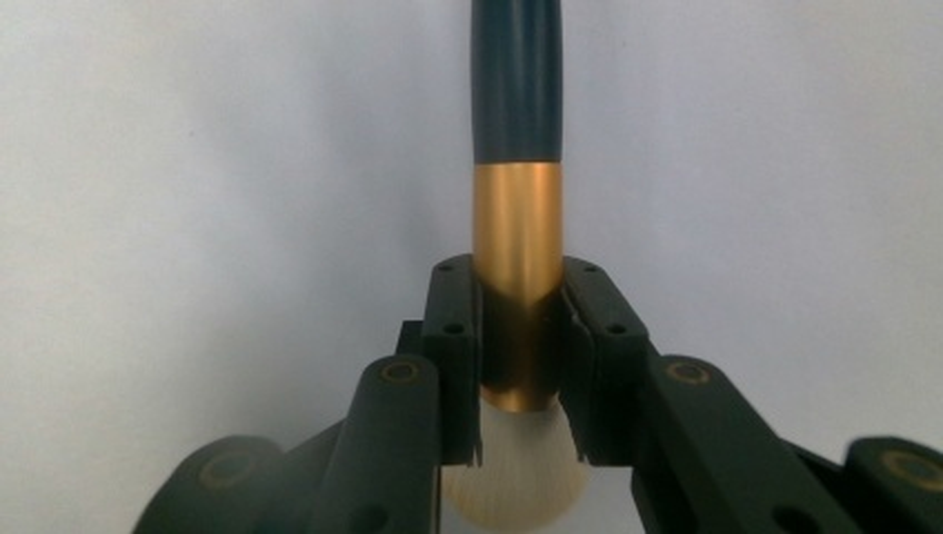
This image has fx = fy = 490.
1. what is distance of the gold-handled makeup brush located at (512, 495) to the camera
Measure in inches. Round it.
The distance between the lens and the gold-handled makeup brush located at (512, 495) is 3 inches.
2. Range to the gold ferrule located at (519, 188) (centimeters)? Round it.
The camera sees the gold ferrule located at (519, 188) at a depth of 7 centimeters.
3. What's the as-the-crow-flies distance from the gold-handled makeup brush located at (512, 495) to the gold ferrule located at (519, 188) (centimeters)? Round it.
The Euclidean distance from the gold-handled makeup brush located at (512, 495) to the gold ferrule located at (519, 188) measures 5 centimeters.
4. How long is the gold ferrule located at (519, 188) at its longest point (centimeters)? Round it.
End to end, the gold ferrule located at (519, 188) spans about 4 centimeters.
